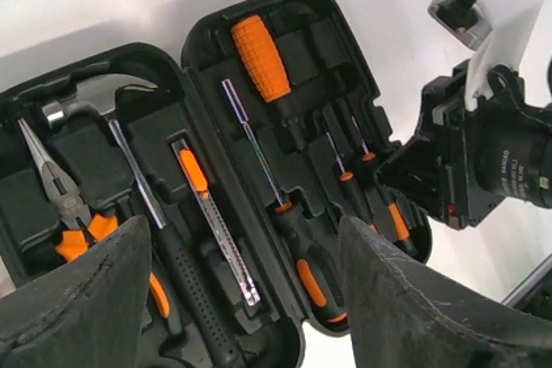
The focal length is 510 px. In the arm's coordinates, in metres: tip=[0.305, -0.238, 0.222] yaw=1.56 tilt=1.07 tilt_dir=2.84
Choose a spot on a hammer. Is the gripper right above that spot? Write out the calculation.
Hammer: pixel (94, 94)
Where the gripper would land: (98, 232)
Error right in the image ≈ -0.010 m
Error up in the image ≈ 0.086 m
Image right, in the arm's axes = (cos(yaw), sin(yaw)) = (cos(1.56), sin(1.56)) = (0.011, 1.000)
Image up, in the arm's axes = (-sin(yaw), cos(yaw)) = (-1.000, 0.011)
Move = error right × image right + error up × image up = -0.010 × (0.011, 1.000) + 0.086 × (-1.000, 0.011) = (-0.086, -0.009) m
New position = tip + move = (0.305, -0.238) + (-0.086, -0.009) = (0.219, -0.247) m
Distance to move = √((-0.086)² + (-0.009)²) = 0.086 m
Lined up (within 0.02 m)? 0.086 ≥ 0.02, so no
